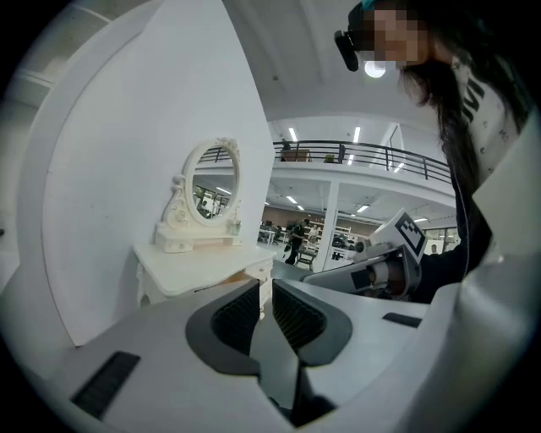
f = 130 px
- Which is nearer to the camera, would you say: the spot at pixel (195, 203) or the spot at pixel (168, 195)?
Options: the spot at pixel (168, 195) | the spot at pixel (195, 203)
- the spot at pixel (168, 195)
- What distance is the spot at pixel (326, 194) from the camera at?
Options: 4.2 meters | 2.1 meters
- 4.2 meters
- The spot at pixel (243, 145) — depth?
Options: 0.5 meters | 1.1 meters
- 1.1 meters
- From the camera's point of view, is the spot at pixel (257, 130) more than 0.61 meters away?
Options: Yes | No
- Yes
- How far does the spot at pixel (319, 167) lie from the point of view of this shot?
Options: 3.0 meters | 1.4 meters
- 3.0 meters
- Is the spot at pixel (290, 117) less than 7 meters out from the lens?
Options: Yes | No
- Yes
- Quick check: how far is the spot at pixel (290, 117) from the spot at pixel (319, 167)?
Options: 2.4 meters | 4.2 meters
- 2.4 meters
